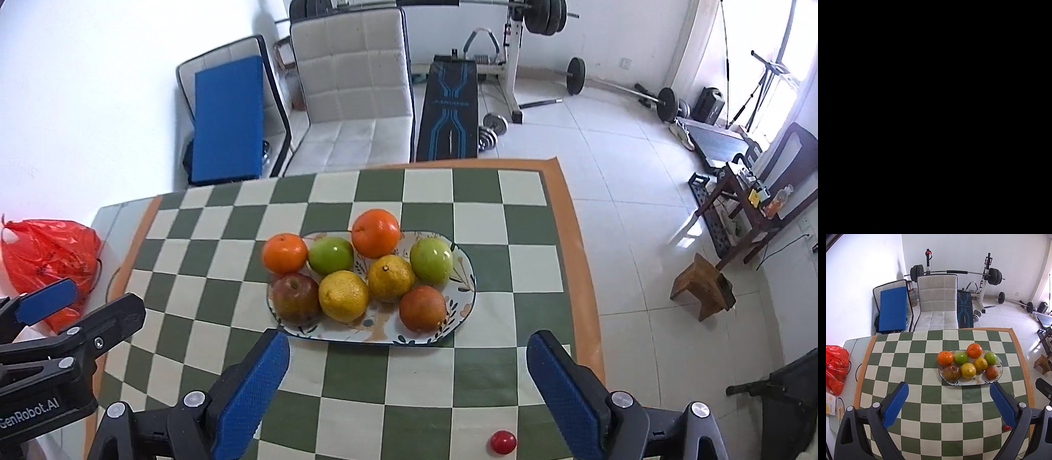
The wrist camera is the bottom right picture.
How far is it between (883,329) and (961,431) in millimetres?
1047

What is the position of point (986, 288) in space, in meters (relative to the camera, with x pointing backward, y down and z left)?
(-1.906, -1.313, -1.003)

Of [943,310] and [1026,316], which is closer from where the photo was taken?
[943,310]

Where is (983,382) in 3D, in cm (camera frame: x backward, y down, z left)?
(-37.2, 13.9, -17.1)

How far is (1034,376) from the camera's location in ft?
3.34

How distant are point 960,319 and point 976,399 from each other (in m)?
1.29

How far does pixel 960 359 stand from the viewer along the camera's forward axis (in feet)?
1.33

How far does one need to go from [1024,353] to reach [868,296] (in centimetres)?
217.0

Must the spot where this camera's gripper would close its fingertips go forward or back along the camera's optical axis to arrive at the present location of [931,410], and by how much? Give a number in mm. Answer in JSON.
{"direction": "forward", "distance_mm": 221}

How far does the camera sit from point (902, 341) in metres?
0.55

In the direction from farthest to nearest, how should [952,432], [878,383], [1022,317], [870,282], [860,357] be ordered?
1. [1022,317]
2. [870,282]
3. [860,357]
4. [878,383]
5. [952,432]

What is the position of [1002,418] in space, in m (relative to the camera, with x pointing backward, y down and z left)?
(-0.296, 0.287, -0.247)

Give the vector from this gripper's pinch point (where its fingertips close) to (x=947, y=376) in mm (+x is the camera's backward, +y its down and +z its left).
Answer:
(-243, 66, -17)

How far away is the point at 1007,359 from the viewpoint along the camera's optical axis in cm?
44.3

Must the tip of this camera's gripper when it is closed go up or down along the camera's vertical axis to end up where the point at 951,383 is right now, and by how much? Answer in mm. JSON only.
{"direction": "down", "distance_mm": 97}

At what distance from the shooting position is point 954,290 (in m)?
0.95

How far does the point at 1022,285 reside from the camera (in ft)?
5.20

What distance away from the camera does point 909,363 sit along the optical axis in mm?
470

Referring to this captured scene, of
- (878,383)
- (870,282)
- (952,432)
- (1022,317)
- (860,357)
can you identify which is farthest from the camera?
(1022,317)

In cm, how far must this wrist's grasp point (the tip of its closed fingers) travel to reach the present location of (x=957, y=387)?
29.9

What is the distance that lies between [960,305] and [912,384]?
1.52 meters

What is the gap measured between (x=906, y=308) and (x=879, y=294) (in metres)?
0.37

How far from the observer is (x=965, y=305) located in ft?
5.24

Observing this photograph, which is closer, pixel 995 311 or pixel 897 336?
pixel 897 336

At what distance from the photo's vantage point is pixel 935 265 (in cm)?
156.0

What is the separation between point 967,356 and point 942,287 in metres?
0.83

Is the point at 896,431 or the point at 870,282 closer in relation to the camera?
the point at 896,431
